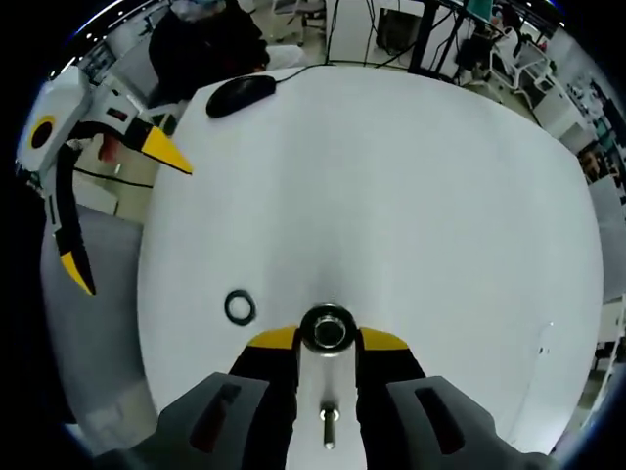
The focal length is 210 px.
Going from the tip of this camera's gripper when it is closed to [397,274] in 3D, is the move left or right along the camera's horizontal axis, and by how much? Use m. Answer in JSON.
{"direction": "right", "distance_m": 0.067}

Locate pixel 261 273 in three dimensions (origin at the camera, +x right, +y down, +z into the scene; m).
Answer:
(-0.054, 0.031, 0.185)

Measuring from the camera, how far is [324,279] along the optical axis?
0.181m

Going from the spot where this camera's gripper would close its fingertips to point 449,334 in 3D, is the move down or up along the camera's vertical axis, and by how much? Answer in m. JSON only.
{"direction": "down", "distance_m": 0.032}

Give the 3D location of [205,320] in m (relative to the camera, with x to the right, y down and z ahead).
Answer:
(-0.115, 0.082, 0.176)

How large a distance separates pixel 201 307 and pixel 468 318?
0.275 m

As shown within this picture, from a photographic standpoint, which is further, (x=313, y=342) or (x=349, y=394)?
(x=349, y=394)

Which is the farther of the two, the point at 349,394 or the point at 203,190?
the point at 203,190

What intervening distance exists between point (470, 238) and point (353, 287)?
141 mm

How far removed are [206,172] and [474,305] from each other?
0.337 m

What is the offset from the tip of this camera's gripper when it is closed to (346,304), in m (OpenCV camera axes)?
(0.019, -0.005, 0.050)

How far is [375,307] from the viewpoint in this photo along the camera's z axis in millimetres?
173

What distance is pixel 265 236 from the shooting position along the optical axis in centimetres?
19.3

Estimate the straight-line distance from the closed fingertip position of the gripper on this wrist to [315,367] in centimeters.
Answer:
6.6

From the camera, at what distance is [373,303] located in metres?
0.174

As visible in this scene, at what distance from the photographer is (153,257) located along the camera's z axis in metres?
0.194

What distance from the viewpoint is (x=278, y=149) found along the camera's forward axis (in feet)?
0.706

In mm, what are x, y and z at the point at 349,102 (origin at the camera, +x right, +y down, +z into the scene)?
(39, -181, 230)

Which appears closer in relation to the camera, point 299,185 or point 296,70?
point 299,185

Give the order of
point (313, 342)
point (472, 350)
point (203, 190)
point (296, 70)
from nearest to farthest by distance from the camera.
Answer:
1. point (313, 342)
2. point (472, 350)
3. point (203, 190)
4. point (296, 70)

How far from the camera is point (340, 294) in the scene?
6.99 inches

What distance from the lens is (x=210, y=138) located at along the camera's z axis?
22.8cm

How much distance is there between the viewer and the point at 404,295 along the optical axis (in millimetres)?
174

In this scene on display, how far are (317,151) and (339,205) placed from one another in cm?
6.9

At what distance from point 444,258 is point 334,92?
0.828 ft

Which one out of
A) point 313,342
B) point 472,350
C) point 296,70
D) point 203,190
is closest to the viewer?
point 313,342

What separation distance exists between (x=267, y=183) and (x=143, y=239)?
0.618 feet
